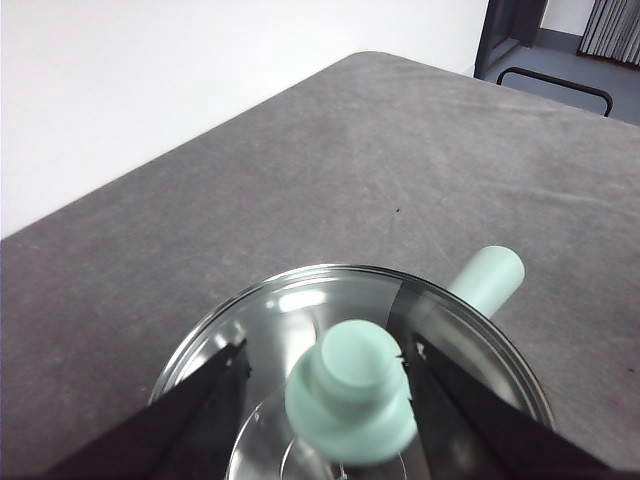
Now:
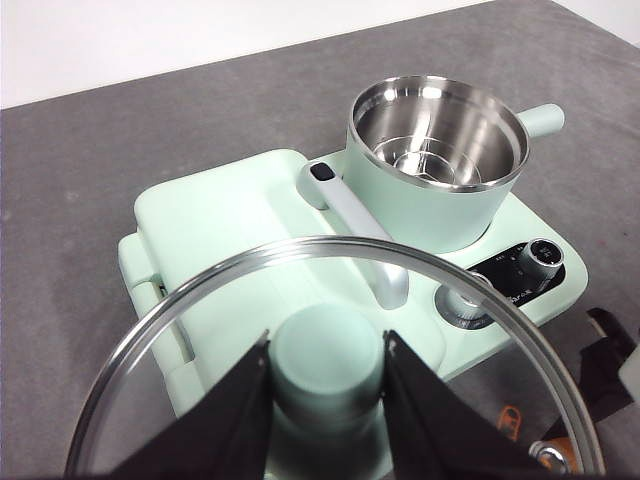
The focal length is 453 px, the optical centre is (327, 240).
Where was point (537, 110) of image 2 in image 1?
[481, 266]
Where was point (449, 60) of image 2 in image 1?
[301, 162]
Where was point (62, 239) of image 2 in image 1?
out of view
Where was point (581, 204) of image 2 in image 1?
[555, 339]
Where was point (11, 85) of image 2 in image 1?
out of view
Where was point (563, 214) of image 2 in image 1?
[543, 369]
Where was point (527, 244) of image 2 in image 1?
out of view
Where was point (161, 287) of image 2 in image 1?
out of view
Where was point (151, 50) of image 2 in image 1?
out of view
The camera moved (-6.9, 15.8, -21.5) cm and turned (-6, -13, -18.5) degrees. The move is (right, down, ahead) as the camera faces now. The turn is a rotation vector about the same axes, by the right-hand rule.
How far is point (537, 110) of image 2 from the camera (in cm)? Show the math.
In image 1: (481, 266)
Lens distortion: small
Corrected for the turn = (481, 266) rotated by (6, 13, 18.5) degrees = (593, 289)
Parallax in y = 289 - 110 = 179 px
Pixels from centre = 289 - 240 = 49 px
Depth = (focal length · move down - pixels from centre · move ahead) / parallax = (453 · 15.8 - 49 · (-21.5)) / 179 = (7157.4 - (-1053.5)) / 179 = 8210.9 / 179 = 45.9 cm
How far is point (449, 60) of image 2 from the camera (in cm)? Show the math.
In image 1: (301, 162)
Lens distortion: small
Corrected for the turn = (301, 162) rotated by (6, 13, 18.5) degrees = (439, 123)
Parallax in y = 123 - 60 = 63 px
Pixels from centre = 123 - 240 = -117 px
Depth = (focal length · move down - pixels from centre · move ahead) / parallax = (453 · 15.8 - (-117) · (-21.5)) / 63 = (7157.4 - 2515.5) / 63 = 4641.9 / 63 = 73.7 cm
